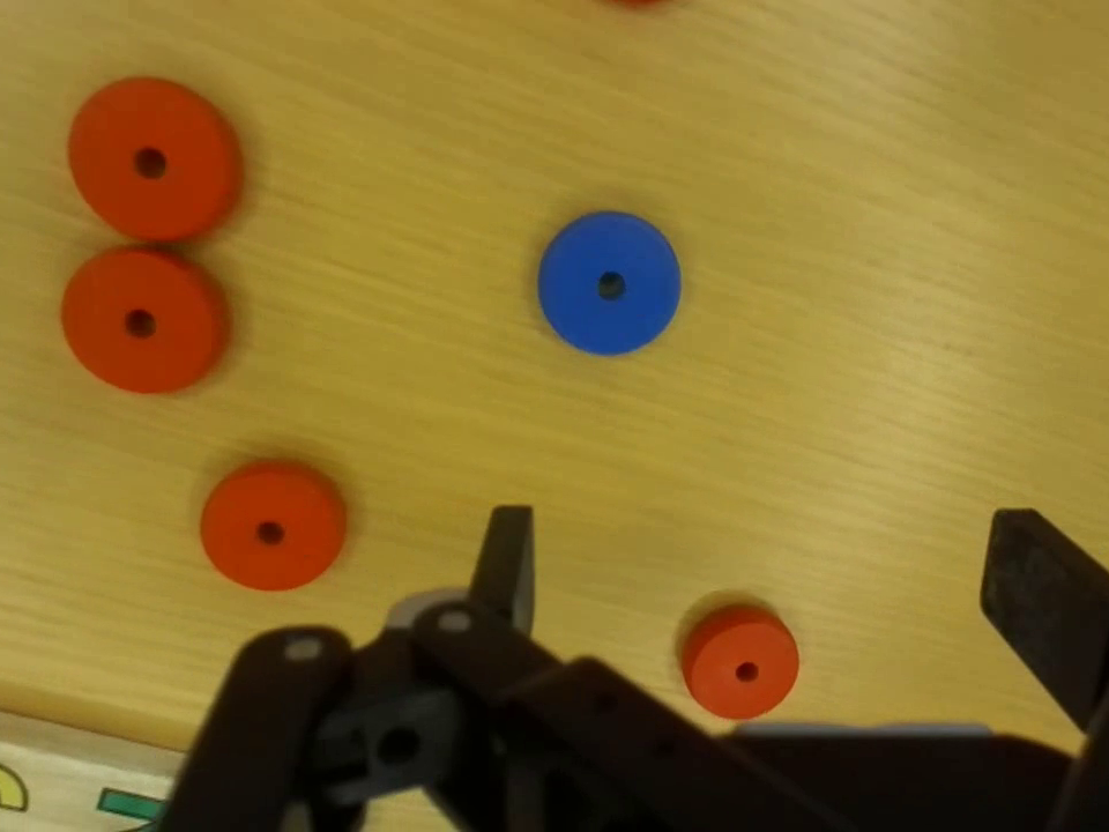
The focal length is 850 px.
Compared with the spot now at the image centre, does the orange circle at <155, 146> slip out of the picture earlier or later when the camera turns right?
Answer: earlier
In the picture, if the orange circle at <155, 146> slid a little to the right, would the sideways gap between the orange circle at <155, 146> and the blue circle at <607, 269> widen?
Answer: no
